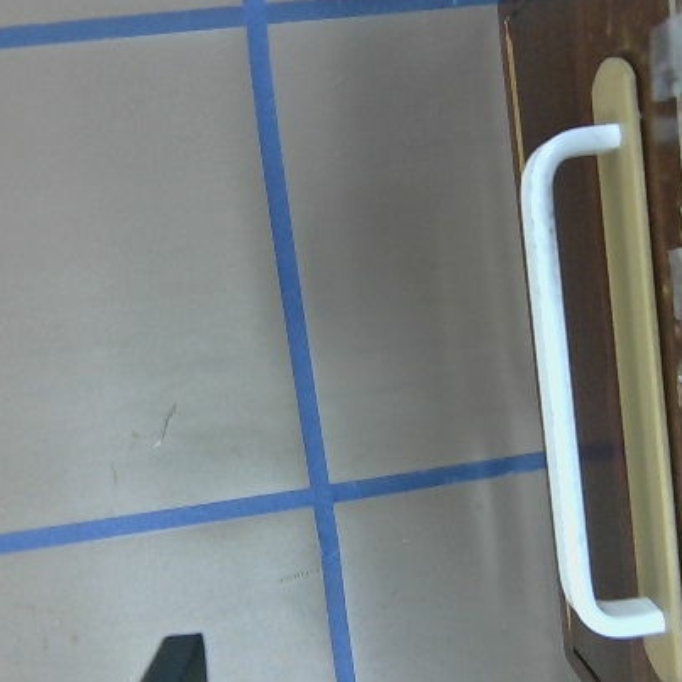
From the tips of the fingers, how far is it to the handle @ 637,616, in inches? Answer in JSON.

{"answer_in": 4.9}

